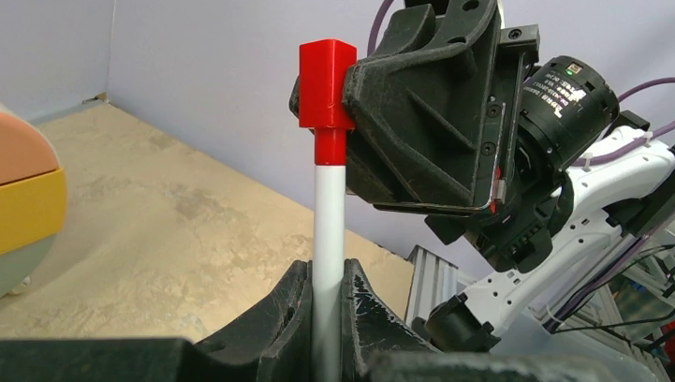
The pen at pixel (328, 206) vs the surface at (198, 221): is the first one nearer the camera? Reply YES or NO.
YES

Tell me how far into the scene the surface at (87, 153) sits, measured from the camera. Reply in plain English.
Measured from the camera, the surface at (87, 153) is 68.8 cm away.

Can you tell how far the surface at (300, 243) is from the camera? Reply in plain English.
The distance between the lens and the surface at (300, 243) is 71.6 cm.

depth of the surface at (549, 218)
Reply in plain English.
Measured from the camera, the surface at (549, 218) is 28.8 cm away.

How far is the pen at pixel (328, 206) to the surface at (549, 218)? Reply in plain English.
Going straight from the pen at pixel (328, 206) to the surface at (549, 218) covers 23.7 cm.

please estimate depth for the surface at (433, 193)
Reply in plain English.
From the viewpoint of this photo, the surface at (433, 193) is 15.3 cm away.

